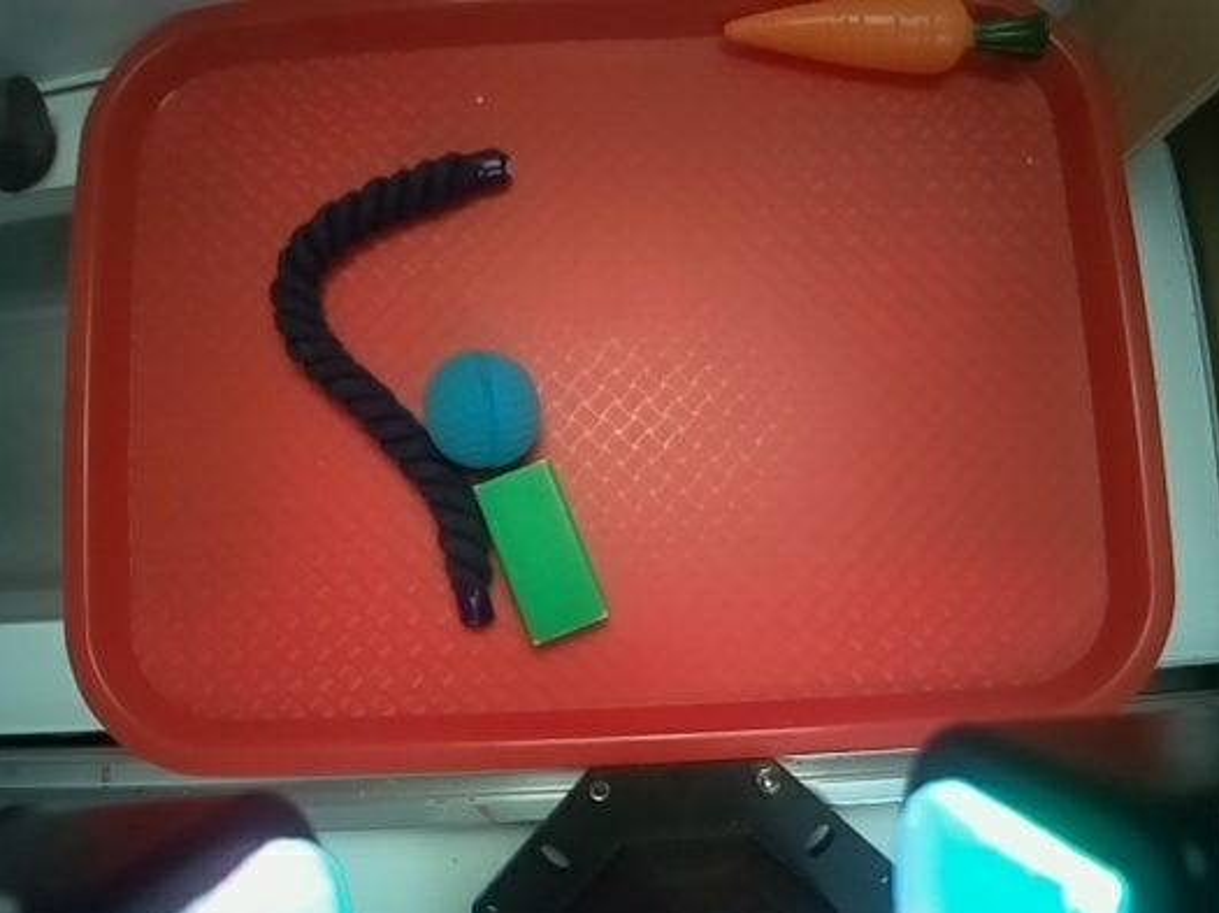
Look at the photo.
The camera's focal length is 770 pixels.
Q: Does the part of the red tray at 818,307 fall inside the right half of the frame? Answer in JSON.
A: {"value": "yes"}
Q: Suppose the red tray at 818,307 gets flicked horizontally so it leaves the picture as soon as possible. Does it go right or left? Answer in JSON.
A: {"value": "right"}
